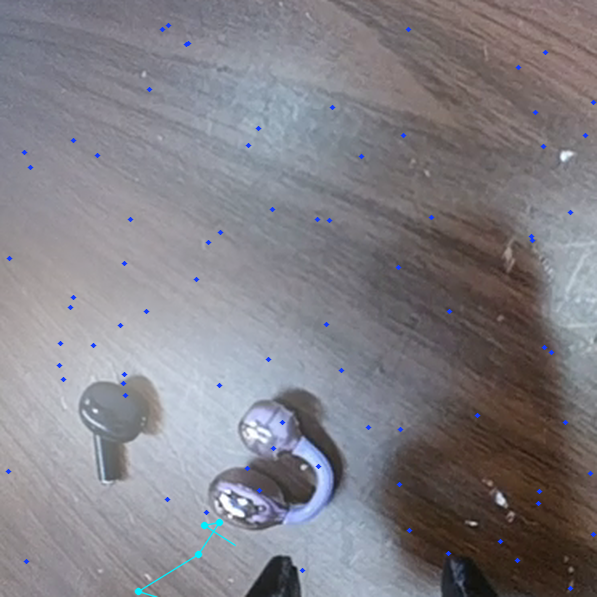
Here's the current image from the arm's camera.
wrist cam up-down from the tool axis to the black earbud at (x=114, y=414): 0.005 meters up.
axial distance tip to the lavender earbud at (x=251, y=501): 0.025 meters.
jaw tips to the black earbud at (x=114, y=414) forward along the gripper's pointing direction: 0.045 meters.
